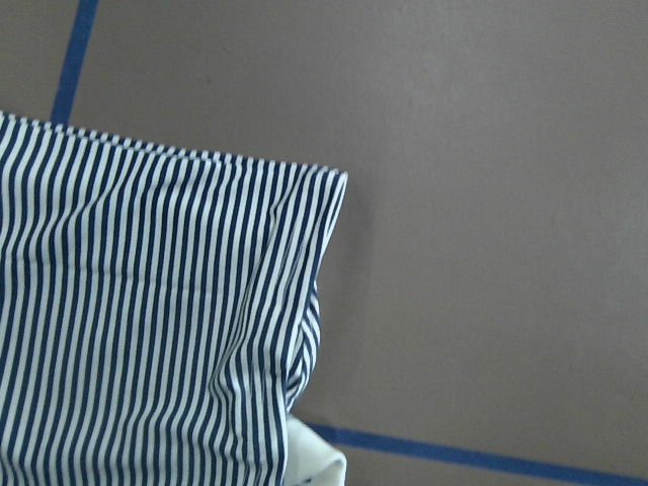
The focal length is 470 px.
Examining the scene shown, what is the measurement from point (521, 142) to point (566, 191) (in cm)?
4.1

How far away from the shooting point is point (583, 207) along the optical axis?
0.947 feet

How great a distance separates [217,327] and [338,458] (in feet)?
0.322

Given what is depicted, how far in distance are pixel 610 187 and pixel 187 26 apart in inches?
10.76

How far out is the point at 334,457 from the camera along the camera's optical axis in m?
0.256

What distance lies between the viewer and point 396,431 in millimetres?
275

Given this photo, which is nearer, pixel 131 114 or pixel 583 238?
pixel 131 114

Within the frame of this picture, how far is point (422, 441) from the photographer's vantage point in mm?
276

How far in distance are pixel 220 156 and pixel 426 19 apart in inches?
5.90

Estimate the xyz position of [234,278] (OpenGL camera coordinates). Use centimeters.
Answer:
(-5.0, -2.1, -25.9)

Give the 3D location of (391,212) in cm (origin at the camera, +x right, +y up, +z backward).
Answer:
(3.9, 1.7, -27.9)

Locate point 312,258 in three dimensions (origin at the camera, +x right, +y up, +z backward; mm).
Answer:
(-7, -10, -261)

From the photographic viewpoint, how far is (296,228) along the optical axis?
26.0 cm

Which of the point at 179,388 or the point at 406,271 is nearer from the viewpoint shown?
the point at 179,388

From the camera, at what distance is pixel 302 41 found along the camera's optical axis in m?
0.277

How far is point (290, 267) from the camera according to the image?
10.21 inches

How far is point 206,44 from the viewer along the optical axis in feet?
0.893

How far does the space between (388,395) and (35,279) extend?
207 millimetres

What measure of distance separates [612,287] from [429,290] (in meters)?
0.115

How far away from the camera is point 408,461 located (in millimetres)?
275

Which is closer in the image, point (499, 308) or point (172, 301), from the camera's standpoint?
point (172, 301)
